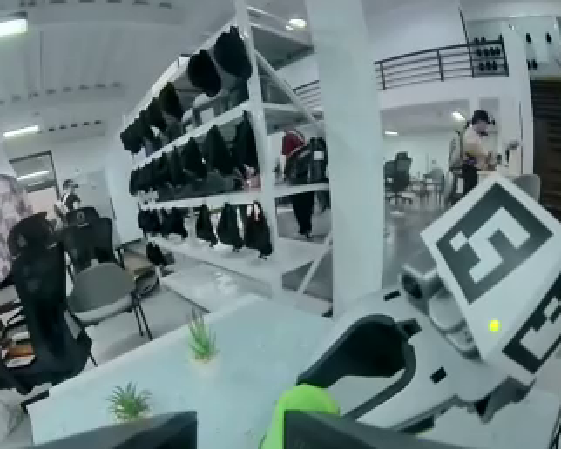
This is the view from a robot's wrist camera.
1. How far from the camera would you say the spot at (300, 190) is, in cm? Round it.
143
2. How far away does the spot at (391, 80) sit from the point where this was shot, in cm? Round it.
624
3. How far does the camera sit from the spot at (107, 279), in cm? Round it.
133
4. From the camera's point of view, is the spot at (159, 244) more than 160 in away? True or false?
False.
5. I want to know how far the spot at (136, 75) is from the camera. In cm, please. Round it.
334
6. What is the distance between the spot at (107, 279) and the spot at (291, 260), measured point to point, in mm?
1131
